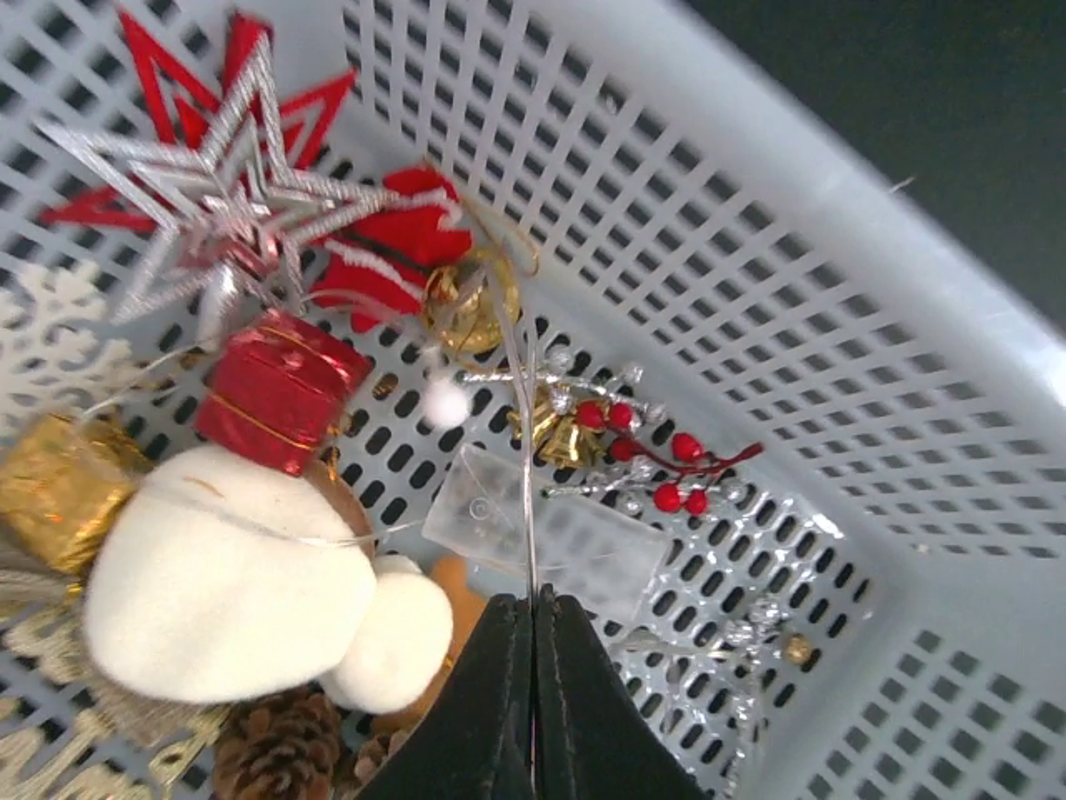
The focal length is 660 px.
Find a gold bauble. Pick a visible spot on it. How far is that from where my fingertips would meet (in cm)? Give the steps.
Where the fingertips would meet: at (539, 630), depth ≈ 9.6 cm
Gold bauble: at (472, 332), depth ≈ 21.4 cm
Forward = object depth − fingertip depth = 21.4 − 9.6 = 11.8 cm
Right of the fingertips ≈ -2.1 cm
Down from the fingertips ≈ -5.7 cm
Total distance = √(forward² + right² + down²) = √(11.8² + (-2.1)² + (-5.7)²) = 13.3 cm
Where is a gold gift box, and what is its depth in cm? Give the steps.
Location: (69, 482)
Opposite edges: (10, 451), (113, 515)
Span in the image = √((113 − 10)² + (515 − 451)²) = 121 px
Real span ≈ 3.5 cm
Depth = focal length × real span ÷ span in the image = 660 × 3.5 ÷ 121 = 19.1 cm
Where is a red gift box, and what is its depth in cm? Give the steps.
Location: (287, 379)
Opposite edges: (242, 454), (316, 327)
Span in the image = √((316 − 242)² + (454 − 327)²) = 147 px
Real span ≈ 4.2 cm
Depth = focal length × real span ÷ span in the image = 660 × 4.2 ÷ 147 = 18.9 cm
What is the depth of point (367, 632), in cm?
20.4
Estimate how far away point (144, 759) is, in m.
0.190
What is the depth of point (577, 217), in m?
0.188
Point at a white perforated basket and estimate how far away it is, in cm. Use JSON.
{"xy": [727, 250], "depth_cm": 16.0}
